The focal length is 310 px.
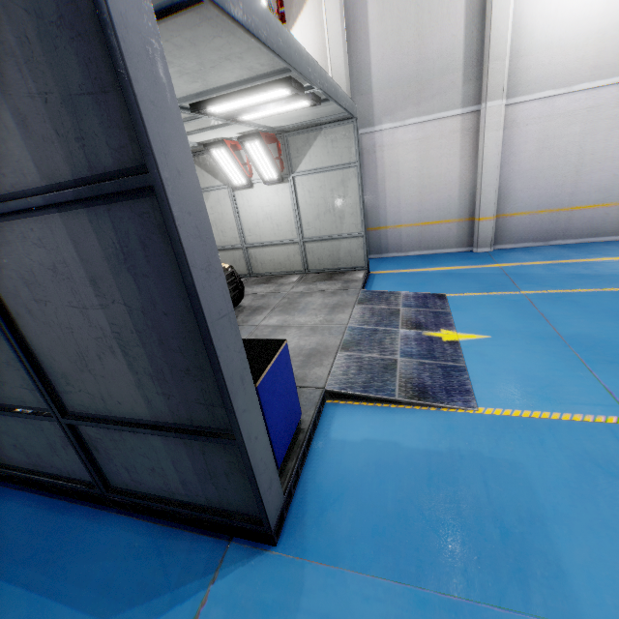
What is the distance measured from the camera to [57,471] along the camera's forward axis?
141 inches

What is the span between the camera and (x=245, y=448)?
2.36 m

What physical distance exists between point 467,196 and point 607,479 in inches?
340

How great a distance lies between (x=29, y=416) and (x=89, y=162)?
2.80 m

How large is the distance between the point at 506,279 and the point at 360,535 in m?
7.11

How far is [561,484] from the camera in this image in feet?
9.70

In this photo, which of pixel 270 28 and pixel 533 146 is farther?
pixel 533 146

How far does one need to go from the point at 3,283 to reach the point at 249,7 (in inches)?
118

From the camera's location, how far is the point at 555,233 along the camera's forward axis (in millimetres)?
9367

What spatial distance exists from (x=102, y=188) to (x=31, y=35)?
29.2 inches

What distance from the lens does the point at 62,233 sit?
2025 millimetres

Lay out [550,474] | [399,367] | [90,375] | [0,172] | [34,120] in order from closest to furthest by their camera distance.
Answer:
[34,120]
[0,172]
[90,375]
[550,474]
[399,367]

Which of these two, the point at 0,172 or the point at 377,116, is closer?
the point at 0,172

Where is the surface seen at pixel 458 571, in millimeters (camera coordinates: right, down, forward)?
(1188, 2080, 2461)

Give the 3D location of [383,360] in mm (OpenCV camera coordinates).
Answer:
(1206, 827, 5043)

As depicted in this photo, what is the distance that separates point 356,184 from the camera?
852cm

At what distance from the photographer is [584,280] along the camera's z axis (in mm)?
6930

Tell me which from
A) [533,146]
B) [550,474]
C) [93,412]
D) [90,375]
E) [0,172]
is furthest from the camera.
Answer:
[533,146]

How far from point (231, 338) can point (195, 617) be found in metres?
2.26

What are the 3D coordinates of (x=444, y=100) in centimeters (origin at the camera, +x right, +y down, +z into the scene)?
(382, -593, 877)

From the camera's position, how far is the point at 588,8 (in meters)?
7.32

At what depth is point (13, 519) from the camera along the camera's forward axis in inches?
138

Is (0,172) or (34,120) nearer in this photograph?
(34,120)
